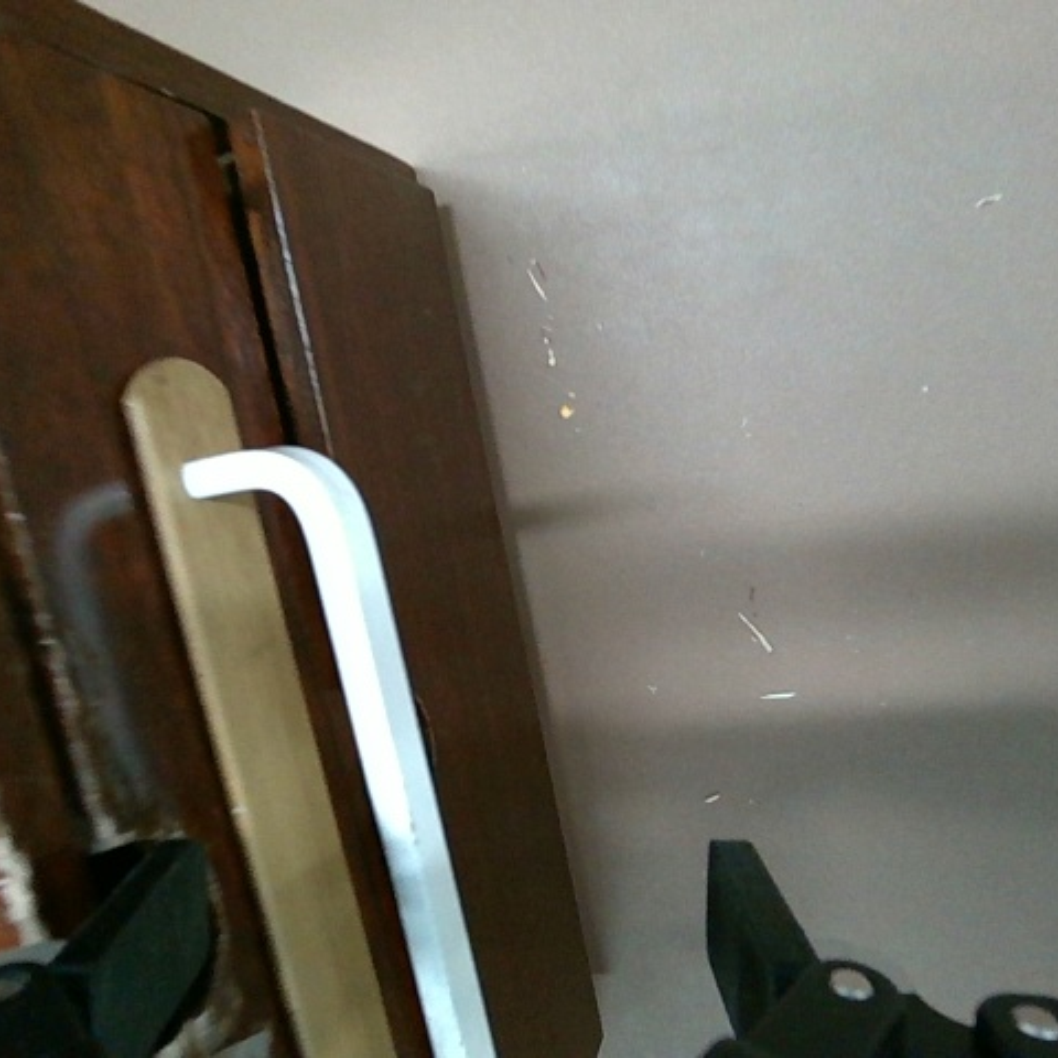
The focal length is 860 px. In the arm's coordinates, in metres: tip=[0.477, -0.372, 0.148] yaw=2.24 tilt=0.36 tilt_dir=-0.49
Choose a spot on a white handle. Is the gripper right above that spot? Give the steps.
White handle: pixel (307, 479)
Where the gripper would land: (624, 614)
Offset right in the image ≈ -0.028 m
Offset up in the image ≈ 0.073 m
Image right, in the arm's axes = (cos(yaw), sin(yaw)) = (cos(2.24), sin(2.24)) = (-0.620, 0.784)
Image up, in the arm's axes = (-sin(yaw), cos(yaw)) = (-0.784, -0.620)
Move = offset right × image right + offset up × image up = -0.028 × (-0.620, 0.784) + 0.073 × (-0.784, -0.620) = (-0.040, -0.067) m
Target = tip + move = (0.477, -0.372) + (-0.040, -0.067) = (0.437, -0.439) m
Distance to move = √((-0.040)² + (-0.067)²) = 0.078 m
Lined up (within 0.02 m)? 0.078 ≥ 0.02, so no
